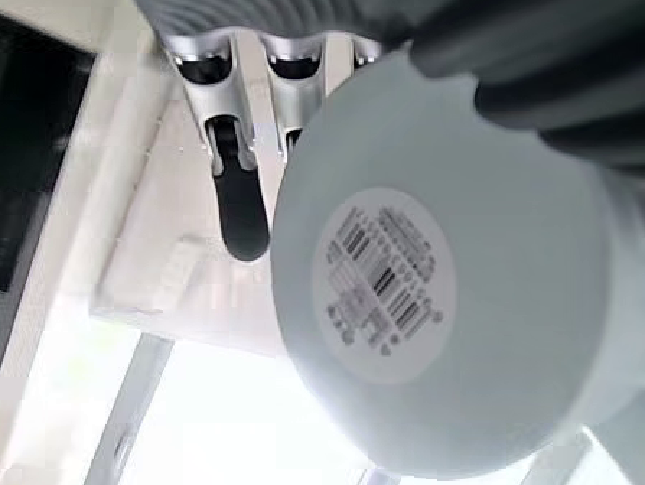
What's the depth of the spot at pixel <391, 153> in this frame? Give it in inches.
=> 3.4 in
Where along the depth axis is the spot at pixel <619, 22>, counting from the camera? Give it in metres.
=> 0.044 m
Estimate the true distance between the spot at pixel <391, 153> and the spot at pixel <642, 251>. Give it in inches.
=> 1.8 in
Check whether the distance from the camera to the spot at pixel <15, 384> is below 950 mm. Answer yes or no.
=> yes
